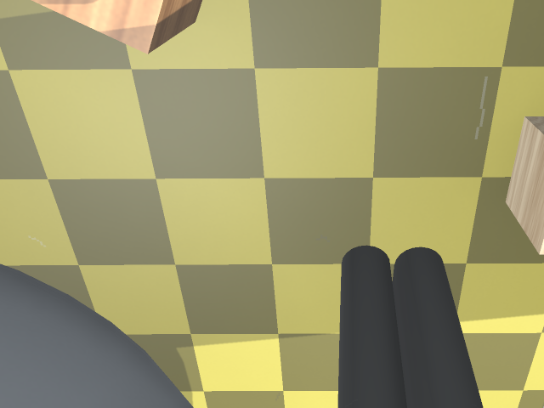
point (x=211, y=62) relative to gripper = Left: 1.5 inches; up: 1.4 inches; forward: 1.1 inches.
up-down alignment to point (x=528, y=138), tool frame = Up: 0.8 inches.
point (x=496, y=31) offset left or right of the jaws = Right: 0.8 inches.
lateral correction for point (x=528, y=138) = Right.
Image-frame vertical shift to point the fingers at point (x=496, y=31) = Up.
